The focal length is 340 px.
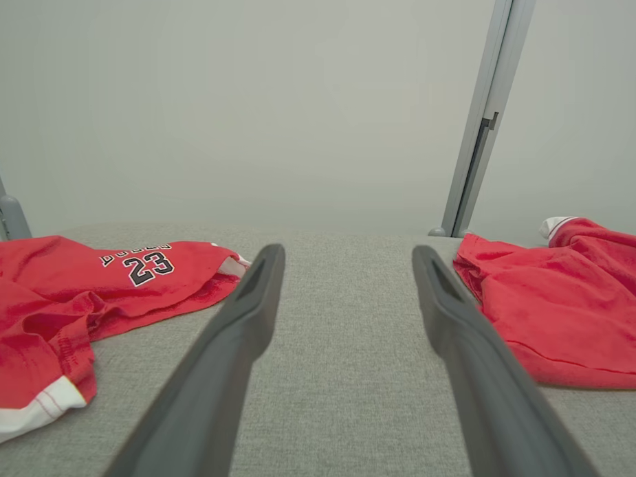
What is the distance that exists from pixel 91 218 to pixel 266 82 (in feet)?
1.69

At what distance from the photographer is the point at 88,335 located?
0.26 metres

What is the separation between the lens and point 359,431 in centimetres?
20.6

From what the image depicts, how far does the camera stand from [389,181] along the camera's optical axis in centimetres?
70.8

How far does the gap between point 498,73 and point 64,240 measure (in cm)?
70.5

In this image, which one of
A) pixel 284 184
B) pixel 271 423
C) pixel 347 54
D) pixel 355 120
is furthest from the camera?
pixel 284 184

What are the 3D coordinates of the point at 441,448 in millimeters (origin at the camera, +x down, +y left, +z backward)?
(127, -74, -196)

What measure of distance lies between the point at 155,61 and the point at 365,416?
69.8cm

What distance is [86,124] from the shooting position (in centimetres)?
71.2

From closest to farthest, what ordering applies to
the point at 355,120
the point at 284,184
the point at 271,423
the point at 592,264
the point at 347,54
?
the point at 271,423 < the point at 592,264 < the point at 347,54 < the point at 355,120 < the point at 284,184

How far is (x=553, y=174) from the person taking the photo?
66.1cm

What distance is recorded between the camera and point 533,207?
70.2 centimetres

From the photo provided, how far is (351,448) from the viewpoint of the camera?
198 mm

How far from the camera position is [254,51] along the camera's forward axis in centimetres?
61.7

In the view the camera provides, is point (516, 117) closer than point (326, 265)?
No

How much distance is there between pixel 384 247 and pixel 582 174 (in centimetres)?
55.8

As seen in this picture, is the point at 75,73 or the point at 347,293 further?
the point at 75,73

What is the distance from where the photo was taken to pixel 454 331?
0.235 feet

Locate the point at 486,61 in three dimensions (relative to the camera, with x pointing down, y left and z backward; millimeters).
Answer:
(-329, -311, -580)

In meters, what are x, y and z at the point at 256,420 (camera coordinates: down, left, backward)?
(0.113, 0.038, -0.214)

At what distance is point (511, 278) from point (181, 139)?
66.0 cm

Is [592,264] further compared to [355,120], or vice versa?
[355,120]

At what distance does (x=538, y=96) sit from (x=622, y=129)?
20.1 centimetres
